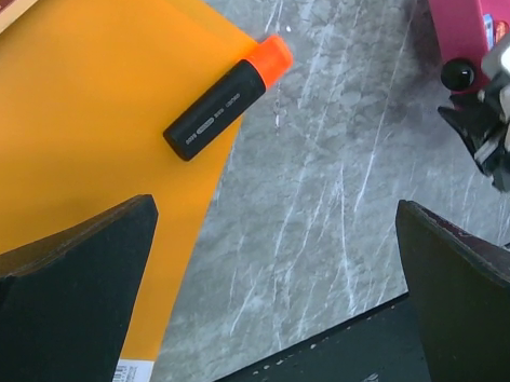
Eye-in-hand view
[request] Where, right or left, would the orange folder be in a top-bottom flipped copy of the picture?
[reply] left
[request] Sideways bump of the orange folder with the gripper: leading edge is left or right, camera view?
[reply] left
